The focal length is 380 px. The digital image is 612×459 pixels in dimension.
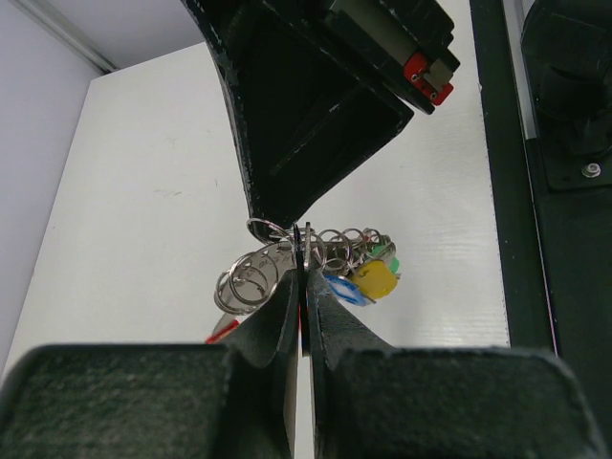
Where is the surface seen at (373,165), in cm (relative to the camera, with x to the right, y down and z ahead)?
(7.6, -8.1, 43.7)

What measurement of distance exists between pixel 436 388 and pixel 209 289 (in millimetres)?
459

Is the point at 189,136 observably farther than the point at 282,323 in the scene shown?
Yes

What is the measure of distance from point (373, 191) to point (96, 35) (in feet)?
2.080

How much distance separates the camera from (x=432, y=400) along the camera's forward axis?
0.031 meters

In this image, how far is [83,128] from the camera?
686 millimetres

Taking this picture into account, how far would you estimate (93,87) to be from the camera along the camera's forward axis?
28.28 inches

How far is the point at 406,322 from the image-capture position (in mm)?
369

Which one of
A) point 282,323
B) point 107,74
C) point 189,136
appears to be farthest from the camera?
point 107,74

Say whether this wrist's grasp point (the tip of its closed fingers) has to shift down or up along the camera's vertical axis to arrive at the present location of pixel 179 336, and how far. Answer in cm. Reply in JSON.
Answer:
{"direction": "down", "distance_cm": 10.7}

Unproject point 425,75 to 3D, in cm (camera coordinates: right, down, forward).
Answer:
(3.6, -4.9, 11.3)

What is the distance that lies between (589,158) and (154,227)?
1.719ft

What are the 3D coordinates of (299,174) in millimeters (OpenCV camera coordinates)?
(-3, -24, 148)

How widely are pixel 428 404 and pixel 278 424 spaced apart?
4.0cm

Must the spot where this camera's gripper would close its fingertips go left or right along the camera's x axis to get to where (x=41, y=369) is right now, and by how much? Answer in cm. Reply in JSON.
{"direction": "left", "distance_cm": 2.2}

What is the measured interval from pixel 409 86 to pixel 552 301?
0.981 ft

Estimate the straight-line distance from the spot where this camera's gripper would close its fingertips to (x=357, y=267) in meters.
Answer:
0.069

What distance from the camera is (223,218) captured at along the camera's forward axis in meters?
0.496

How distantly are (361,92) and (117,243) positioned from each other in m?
0.530

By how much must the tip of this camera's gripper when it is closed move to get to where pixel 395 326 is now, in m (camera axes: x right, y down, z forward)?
(0.088, 0.073, 0.222)

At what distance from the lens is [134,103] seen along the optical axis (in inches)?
25.69

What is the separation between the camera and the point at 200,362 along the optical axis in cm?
3.4

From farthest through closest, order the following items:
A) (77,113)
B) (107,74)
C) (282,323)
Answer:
(107,74) → (77,113) → (282,323)

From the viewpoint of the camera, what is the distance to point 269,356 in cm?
6.9

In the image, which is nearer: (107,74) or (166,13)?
(166,13)

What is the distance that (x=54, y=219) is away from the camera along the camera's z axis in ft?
2.081

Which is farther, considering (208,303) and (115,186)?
(115,186)
